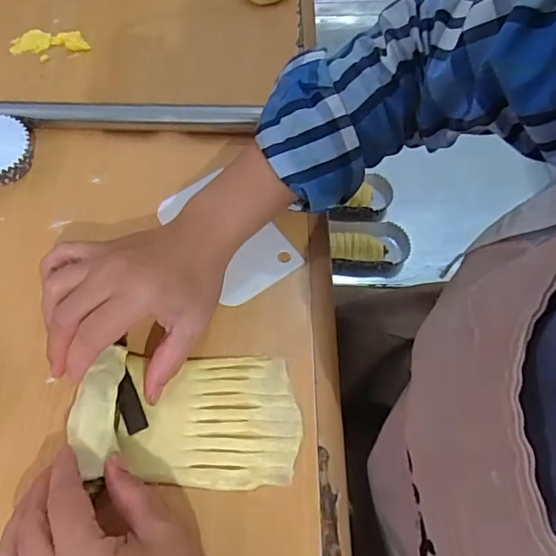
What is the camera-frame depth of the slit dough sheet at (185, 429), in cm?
30.9
